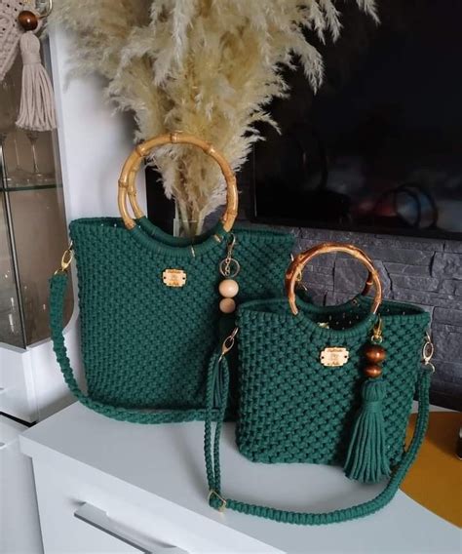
What's the distance to the green macrame tassel at (368, 437) from the camera position (cm)?
Answer:
91.6cm
How far is the spot at pixel (42, 409) beyond the spot at pixel (188, 106) as seen from the camera (cm)?
Answer:
15.7cm
What's the distance to the large green crocheted bag at (157, 302) from the camera position (cm)?
Answer:
104.0cm
